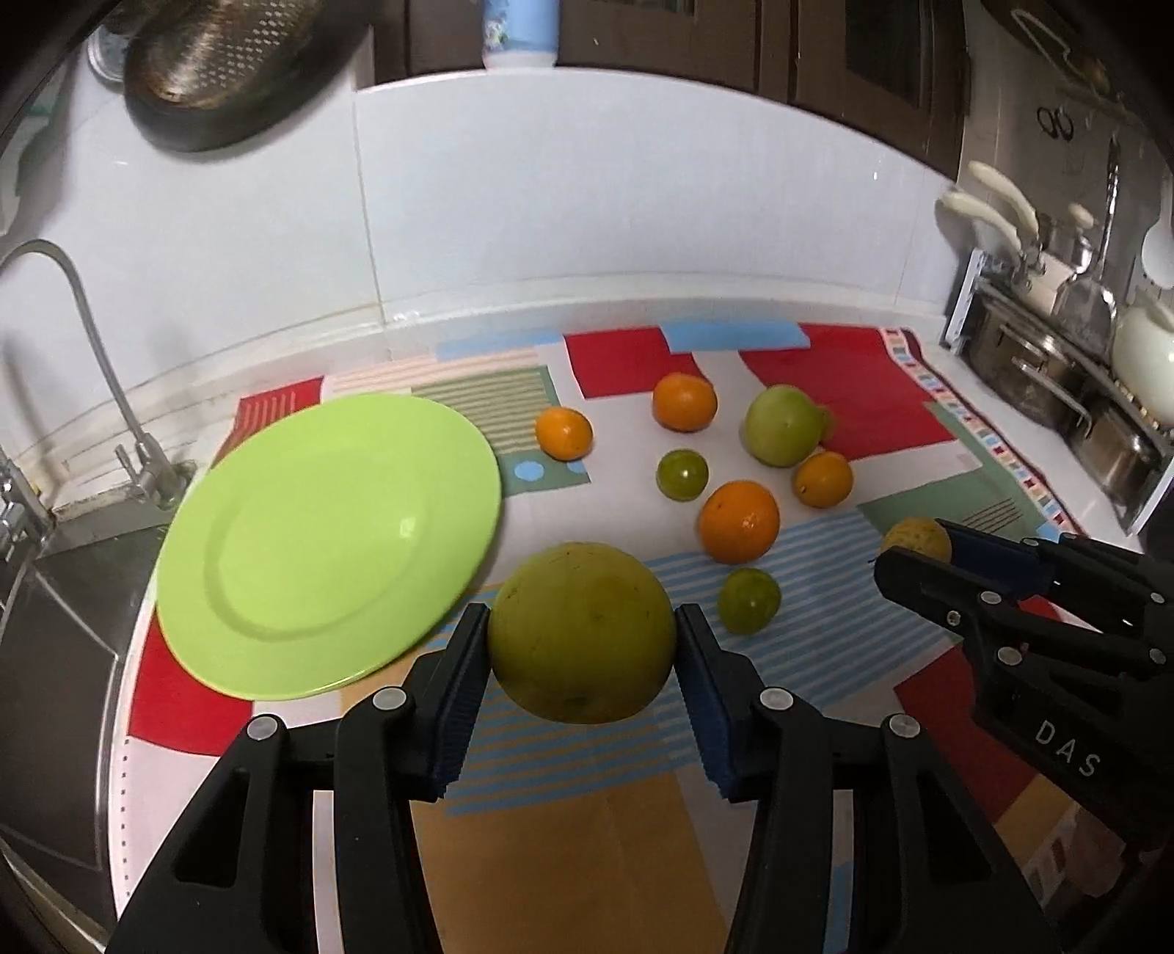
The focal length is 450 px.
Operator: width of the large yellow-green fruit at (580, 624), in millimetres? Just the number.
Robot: 46
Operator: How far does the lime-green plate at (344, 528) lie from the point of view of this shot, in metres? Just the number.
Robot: 0.226
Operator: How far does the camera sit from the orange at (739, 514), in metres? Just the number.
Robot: 0.197
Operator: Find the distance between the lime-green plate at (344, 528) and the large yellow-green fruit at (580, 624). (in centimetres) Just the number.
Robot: 18.4
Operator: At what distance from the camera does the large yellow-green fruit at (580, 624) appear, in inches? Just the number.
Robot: 3.8
